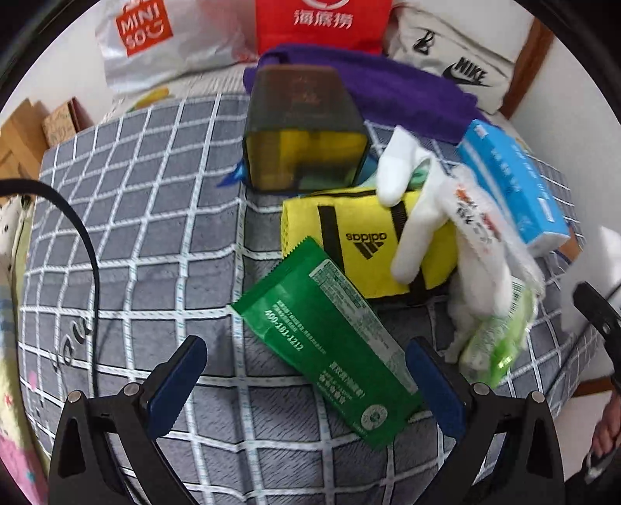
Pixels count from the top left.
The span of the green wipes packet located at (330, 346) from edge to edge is 0.050m.
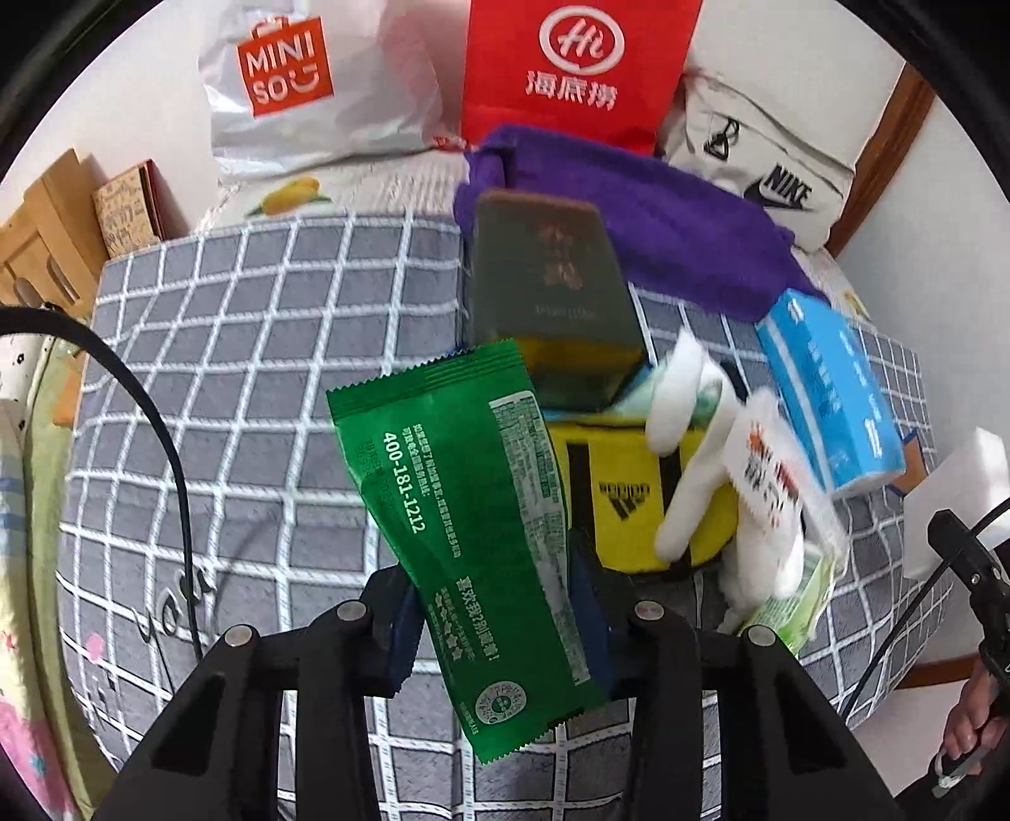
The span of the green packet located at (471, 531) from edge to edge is 0.046m.
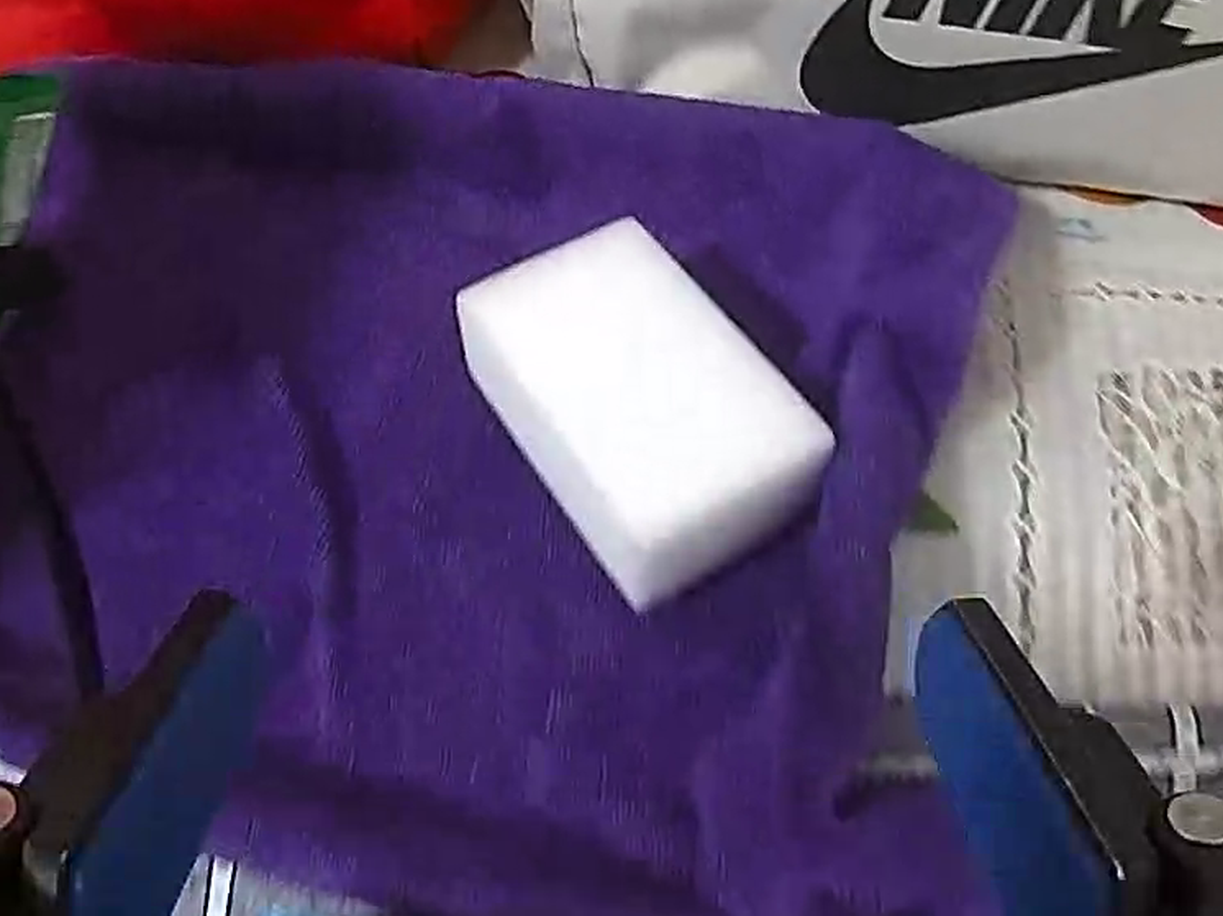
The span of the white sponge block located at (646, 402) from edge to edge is 0.055m.
